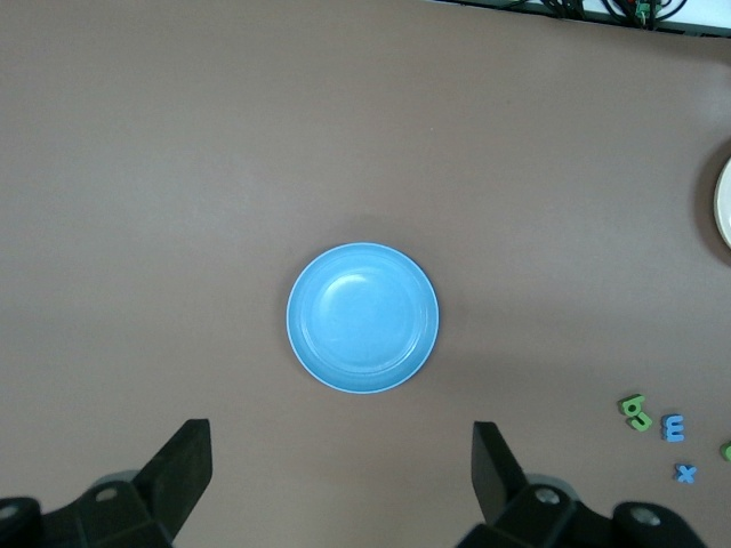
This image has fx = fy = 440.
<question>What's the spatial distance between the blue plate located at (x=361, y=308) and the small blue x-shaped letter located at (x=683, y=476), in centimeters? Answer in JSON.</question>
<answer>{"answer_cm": 51.8}</answer>
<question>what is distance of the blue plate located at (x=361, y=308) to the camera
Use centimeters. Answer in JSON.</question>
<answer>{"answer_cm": 60.2}</answer>
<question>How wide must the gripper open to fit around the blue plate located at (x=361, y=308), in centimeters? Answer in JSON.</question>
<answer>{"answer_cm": 19.9}</answer>
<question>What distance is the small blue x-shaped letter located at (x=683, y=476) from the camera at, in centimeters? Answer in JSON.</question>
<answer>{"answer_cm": 62.5}</answer>
